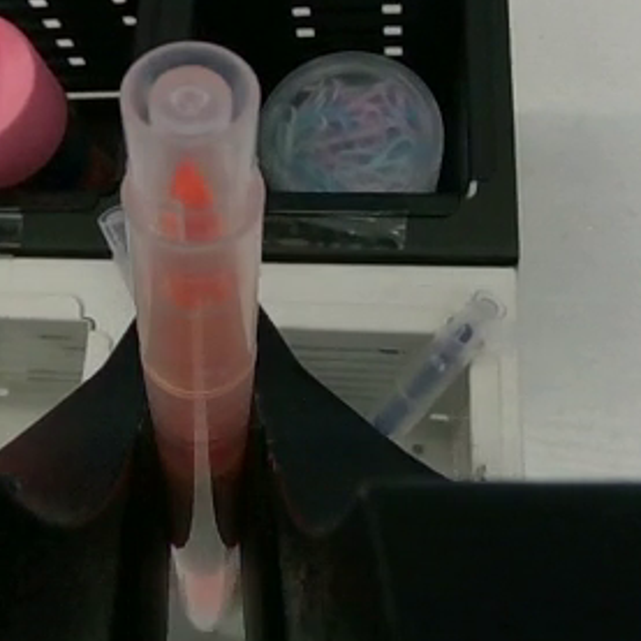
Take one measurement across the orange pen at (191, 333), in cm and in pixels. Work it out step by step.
Physical size: about 1.2 cm
Edges: (140, 335), (254, 332)
Size in pixels = sqrt((254 - 140)^2 + (335 - 332)^2) = 114 px
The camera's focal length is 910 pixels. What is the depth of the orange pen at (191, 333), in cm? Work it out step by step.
Depth = focal length * physical size / size in pixels = 910 * 1.2 / 114 = 9.6 cm
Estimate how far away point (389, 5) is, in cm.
28.0
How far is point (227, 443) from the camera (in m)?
0.103
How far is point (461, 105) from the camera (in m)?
0.243
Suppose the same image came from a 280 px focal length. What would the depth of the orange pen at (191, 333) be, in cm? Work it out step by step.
Depth = focal length * physical size / size in pixels = 280 * 1.2 / 114 = 2.9 cm
